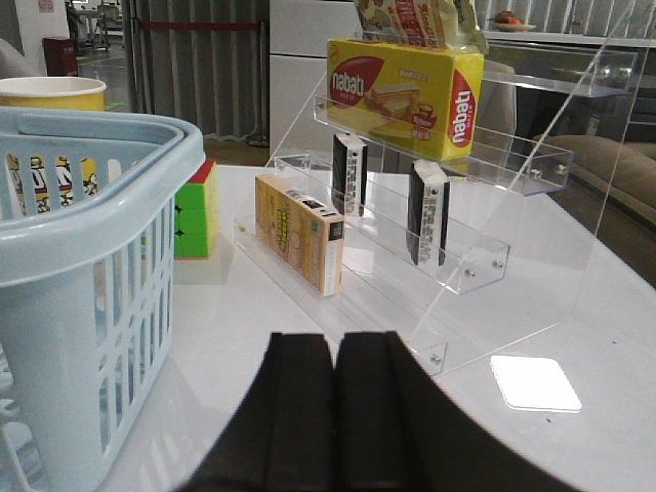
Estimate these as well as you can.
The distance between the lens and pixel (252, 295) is 50.9 cm.
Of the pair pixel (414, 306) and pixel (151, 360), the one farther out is pixel (414, 306).
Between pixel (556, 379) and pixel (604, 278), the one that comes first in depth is pixel (556, 379).
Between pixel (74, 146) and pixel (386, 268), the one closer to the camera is pixel (74, 146).
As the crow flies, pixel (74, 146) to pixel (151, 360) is 16.6 cm.
